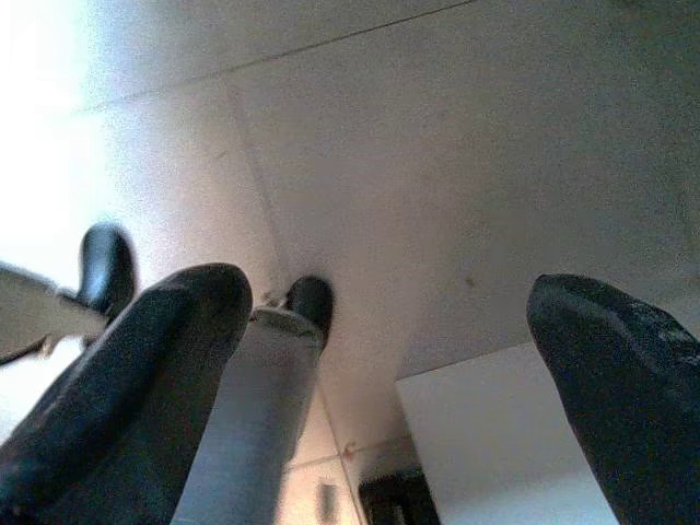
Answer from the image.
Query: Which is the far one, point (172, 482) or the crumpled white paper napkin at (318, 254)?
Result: I can't answer that: there isn't a crumpled white paper napkin in the photo.
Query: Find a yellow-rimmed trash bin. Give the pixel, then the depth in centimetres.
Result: I can't see the yellow-rimmed trash bin here.
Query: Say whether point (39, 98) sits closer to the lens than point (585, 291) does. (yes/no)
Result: No
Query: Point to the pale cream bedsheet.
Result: I can't answer that: there isn't a pale cream bedsheet in the photo.
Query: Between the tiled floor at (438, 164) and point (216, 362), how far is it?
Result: 60.3 centimetres
